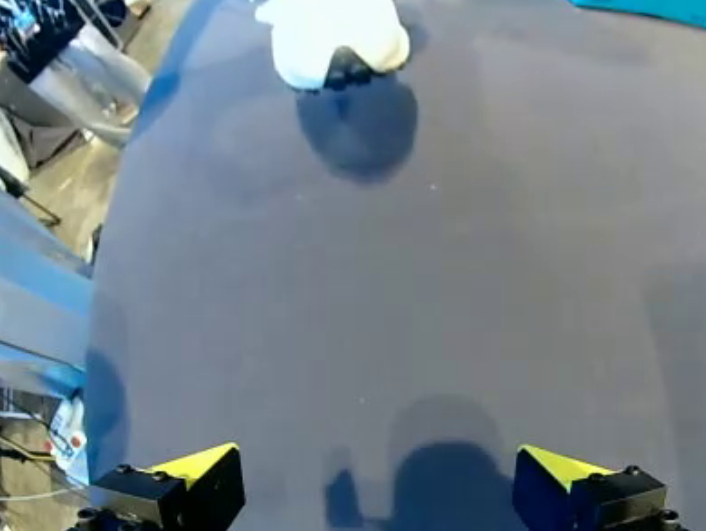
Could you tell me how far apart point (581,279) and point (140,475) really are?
Approximately 10.8 inches
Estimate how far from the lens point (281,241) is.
Approximately 12.0 inches
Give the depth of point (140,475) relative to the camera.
Approximately 2.8 inches
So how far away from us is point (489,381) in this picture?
Approximately 8.9 inches
